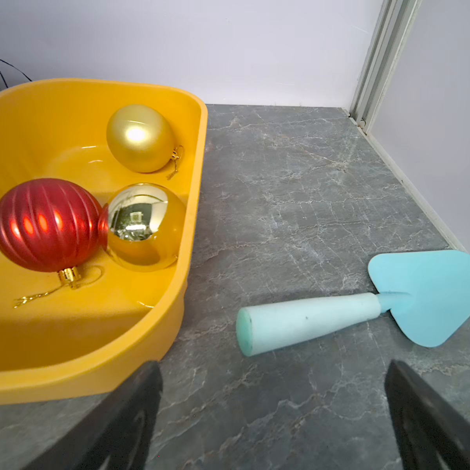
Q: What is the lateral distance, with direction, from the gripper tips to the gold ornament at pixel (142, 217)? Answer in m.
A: Left 0.085 m.
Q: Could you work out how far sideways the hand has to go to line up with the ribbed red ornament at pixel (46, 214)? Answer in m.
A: Left 0.138 m.
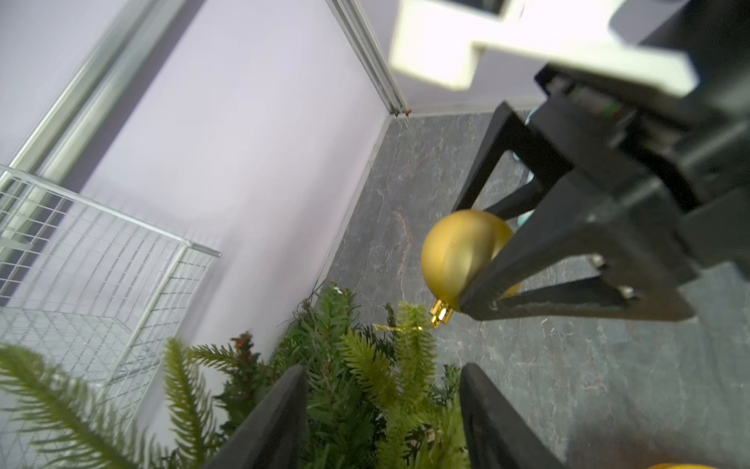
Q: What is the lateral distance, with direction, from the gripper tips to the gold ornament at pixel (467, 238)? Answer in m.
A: Right 0.044 m.
